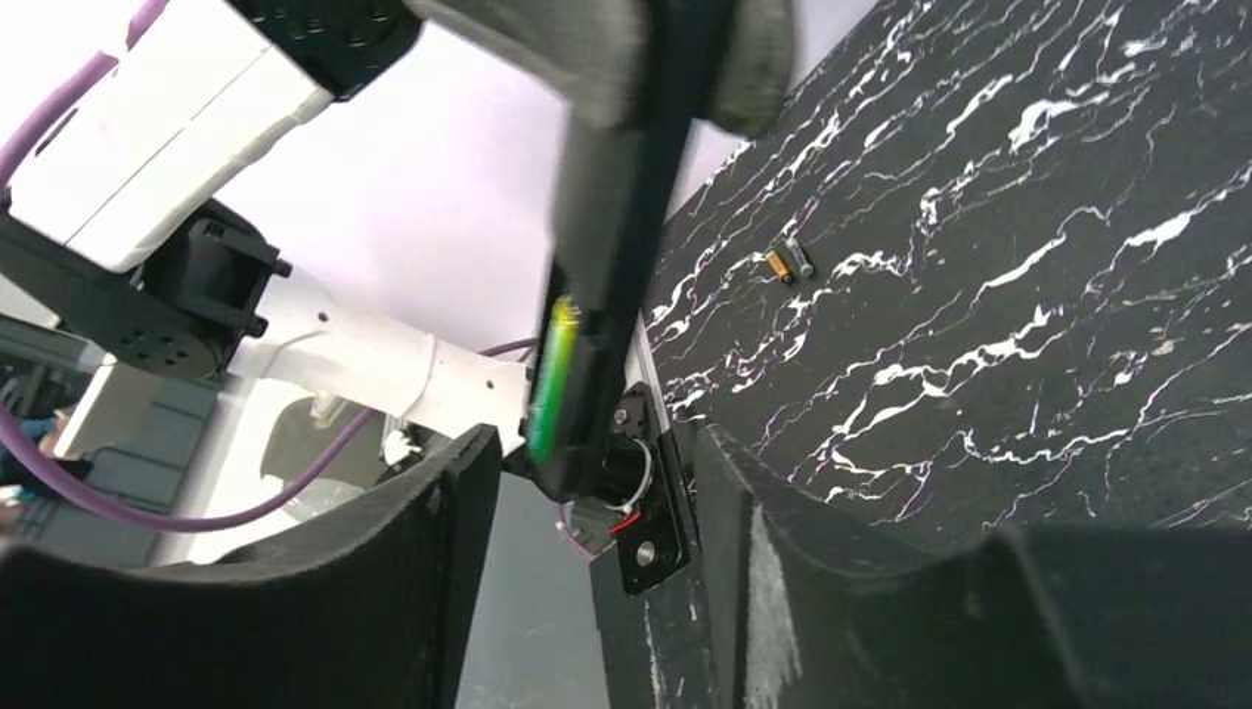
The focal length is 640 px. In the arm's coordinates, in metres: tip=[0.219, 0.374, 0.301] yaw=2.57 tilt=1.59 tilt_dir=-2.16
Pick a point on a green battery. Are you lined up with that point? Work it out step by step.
Green battery: pixel (552, 378)
Spot straight below the gripper: (593, 436)
Gap right in the image ≈ 0.012 m (measured parallel to the ground, though from here the point appears left of the landing spot)
Gap up in the image ≈ 0.000 m
Image right, in the arm's axes = (cos(yaw), sin(yaw)) = (cos(2.57), sin(2.57)) = (-0.841, 0.541)
Image up, in the arm's axes = (-sin(yaw), cos(yaw)) = (-0.541, -0.841)
Move = gap right × image right + gap up × image up = 0.012 × (-0.841, 0.541) + 0.000 × (-0.541, -0.841) = (-0.010, 0.006) m
Goal = tip + move = (0.219, 0.374) + (-0.010, 0.006) = (0.209, 0.380) m
Distance to move = √((-0.010)² + 0.006²) = 0.012 m
Lined up (within 0.02 m)? 0.012 < 0.02, so yes
